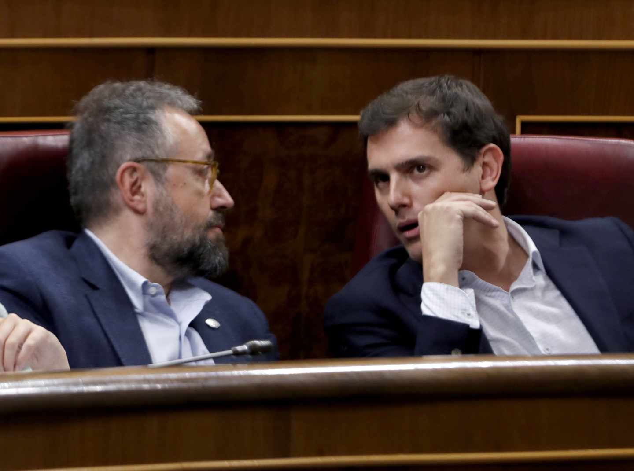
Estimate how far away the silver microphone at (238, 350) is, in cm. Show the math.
Edge pixels: (150, 364), (273, 347)
True size across the line of sight: about 14.9 cm
Apparent size = sqrt((273 - 150)^2 + (364 - 347)^2) = 124 px
Focal length: about 5440 px
Distance = focal length * true size / apparent size = 5440 * 14.9 / 124 = 653.7 cm
